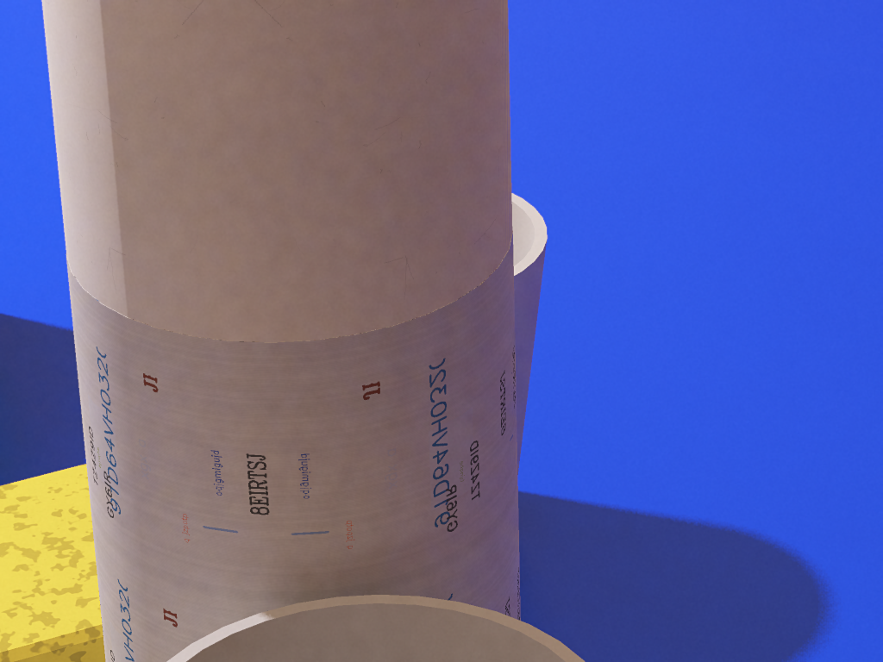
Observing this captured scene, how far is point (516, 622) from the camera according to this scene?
0.592 m

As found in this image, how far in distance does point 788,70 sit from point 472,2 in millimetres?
498

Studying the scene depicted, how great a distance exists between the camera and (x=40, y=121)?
1.038 metres

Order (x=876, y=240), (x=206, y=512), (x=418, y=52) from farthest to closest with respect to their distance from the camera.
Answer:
(x=876, y=240)
(x=206, y=512)
(x=418, y=52)

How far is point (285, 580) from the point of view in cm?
60.8

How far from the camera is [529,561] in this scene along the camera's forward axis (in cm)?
79.8

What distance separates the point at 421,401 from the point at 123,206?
68 millimetres

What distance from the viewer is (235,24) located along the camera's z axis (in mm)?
552

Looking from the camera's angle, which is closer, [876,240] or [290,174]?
[290,174]

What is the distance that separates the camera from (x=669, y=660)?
75.8 cm

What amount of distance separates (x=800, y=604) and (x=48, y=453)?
212 mm

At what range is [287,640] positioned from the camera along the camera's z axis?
60.0cm

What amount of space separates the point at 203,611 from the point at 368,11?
0.132 meters

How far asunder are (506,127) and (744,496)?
24.5 centimetres

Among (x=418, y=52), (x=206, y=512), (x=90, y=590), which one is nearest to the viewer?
(x=418, y=52)

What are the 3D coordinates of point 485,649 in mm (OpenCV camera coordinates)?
(8, 61, 598)

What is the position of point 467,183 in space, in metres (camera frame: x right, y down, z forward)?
(0.005, -0.028, 0.587)

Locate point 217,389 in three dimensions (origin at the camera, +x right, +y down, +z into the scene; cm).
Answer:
(-4.2, 1.1, 58.9)

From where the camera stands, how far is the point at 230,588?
611 mm

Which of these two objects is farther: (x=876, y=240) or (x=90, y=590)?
(x=876, y=240)

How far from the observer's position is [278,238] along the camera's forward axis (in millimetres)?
572

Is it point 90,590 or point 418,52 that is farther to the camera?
point 90,590
